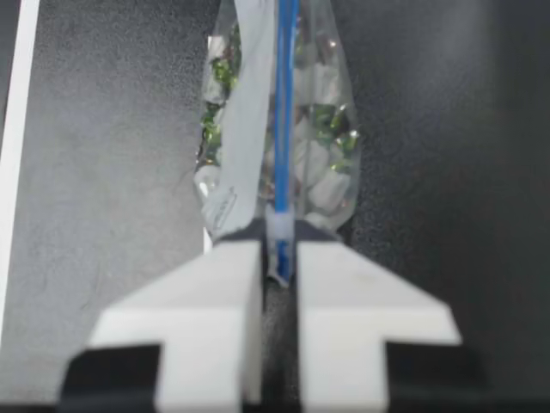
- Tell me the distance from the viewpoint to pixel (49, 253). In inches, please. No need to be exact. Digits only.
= 11
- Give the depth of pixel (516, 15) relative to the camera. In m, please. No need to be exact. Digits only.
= 0.33
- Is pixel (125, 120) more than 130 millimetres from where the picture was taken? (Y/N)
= Y
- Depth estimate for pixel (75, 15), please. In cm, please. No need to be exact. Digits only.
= 31
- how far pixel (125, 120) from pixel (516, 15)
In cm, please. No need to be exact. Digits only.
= 24
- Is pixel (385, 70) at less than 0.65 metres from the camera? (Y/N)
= Y
